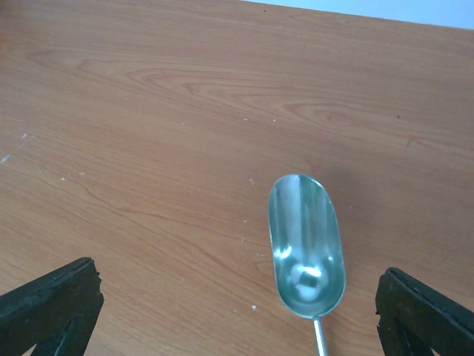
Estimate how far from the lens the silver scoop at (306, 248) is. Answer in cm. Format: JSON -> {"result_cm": 23.9}
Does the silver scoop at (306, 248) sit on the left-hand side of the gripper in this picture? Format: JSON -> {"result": false}
